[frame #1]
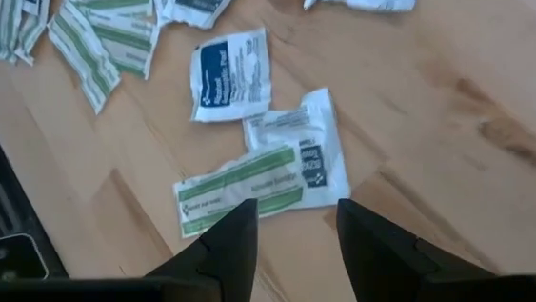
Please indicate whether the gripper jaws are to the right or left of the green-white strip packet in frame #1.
right

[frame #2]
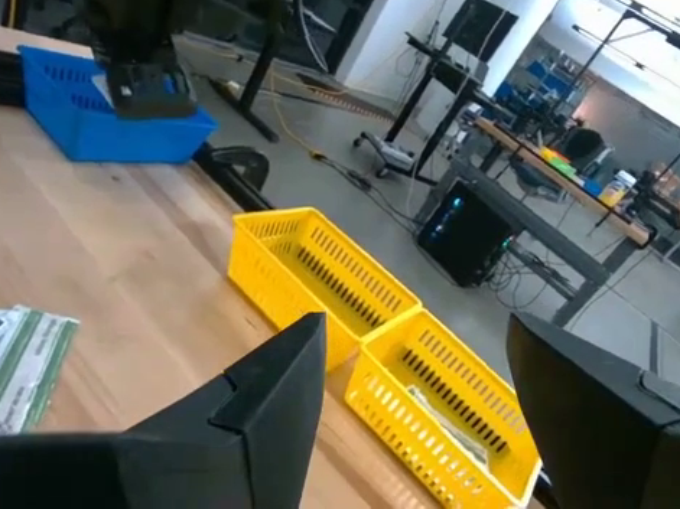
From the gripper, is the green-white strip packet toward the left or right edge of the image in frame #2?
left

